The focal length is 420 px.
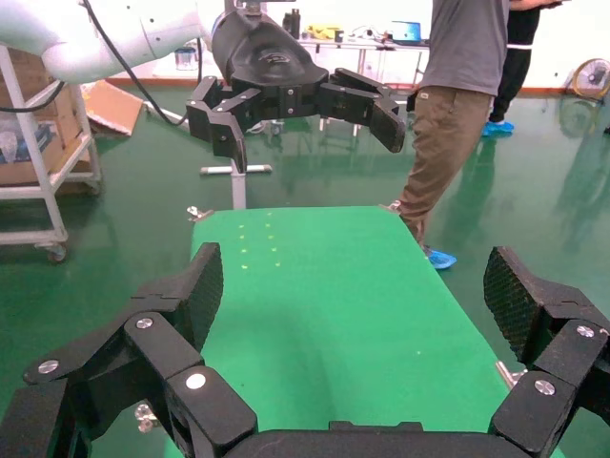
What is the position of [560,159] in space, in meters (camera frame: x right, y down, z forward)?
(1.869, -0.505, 2.911)

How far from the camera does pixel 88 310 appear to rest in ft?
4.999

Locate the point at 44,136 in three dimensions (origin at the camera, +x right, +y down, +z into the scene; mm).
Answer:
(-989, -350, 1639)

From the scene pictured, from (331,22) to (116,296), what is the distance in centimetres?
282.7

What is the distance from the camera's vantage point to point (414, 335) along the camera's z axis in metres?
0.825

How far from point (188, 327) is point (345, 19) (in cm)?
375.5

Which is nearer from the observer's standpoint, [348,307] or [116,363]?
[116,363]

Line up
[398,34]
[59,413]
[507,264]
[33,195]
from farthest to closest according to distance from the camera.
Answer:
[398,34]
[33,195]
[507,264]
[59,413]

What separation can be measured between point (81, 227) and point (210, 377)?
216.0 cm

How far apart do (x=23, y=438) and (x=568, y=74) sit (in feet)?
16.679

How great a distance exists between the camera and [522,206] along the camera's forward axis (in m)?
2.381

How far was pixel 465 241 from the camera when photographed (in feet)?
6.909

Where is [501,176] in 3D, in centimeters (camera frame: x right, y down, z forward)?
(133.3, -35.8, 273.1)

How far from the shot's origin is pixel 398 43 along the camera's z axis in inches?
125.02

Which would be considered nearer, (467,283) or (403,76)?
(467,283)

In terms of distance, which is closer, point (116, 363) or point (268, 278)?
point (116, 363)

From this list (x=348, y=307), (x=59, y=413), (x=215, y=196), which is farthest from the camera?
(x=215, y=196)

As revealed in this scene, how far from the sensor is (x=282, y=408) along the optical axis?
27.70 inches

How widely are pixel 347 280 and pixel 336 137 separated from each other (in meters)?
2.312

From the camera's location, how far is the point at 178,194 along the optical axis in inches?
88.73

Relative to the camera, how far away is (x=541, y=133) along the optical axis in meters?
3.388

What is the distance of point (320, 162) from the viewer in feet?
9.080

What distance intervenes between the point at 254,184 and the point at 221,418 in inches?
97.95
